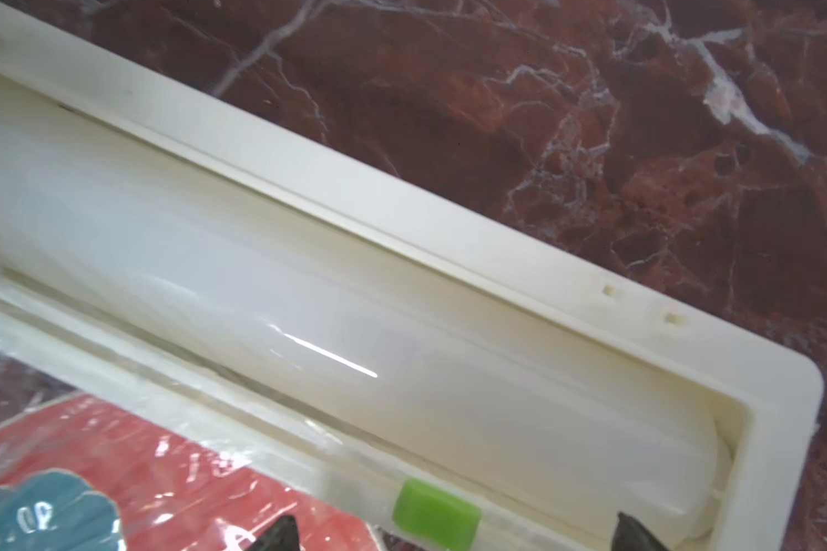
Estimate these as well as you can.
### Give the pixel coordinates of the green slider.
column 437, row 521

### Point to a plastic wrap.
column 209, row 479

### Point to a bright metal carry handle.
I don't see any bright metal carry handle in this image.

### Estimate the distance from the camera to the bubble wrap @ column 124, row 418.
I can't tell, because I don't see any bubble wrap.

